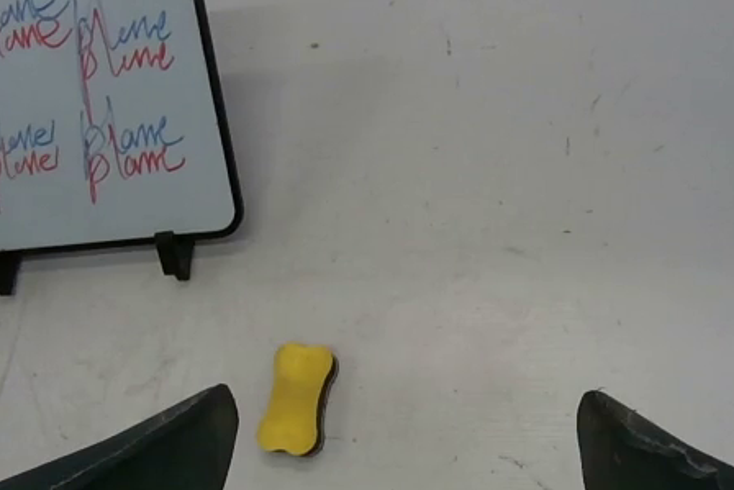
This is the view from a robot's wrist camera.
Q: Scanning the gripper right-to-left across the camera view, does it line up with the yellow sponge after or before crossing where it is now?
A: after
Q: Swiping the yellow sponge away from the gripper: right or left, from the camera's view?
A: left
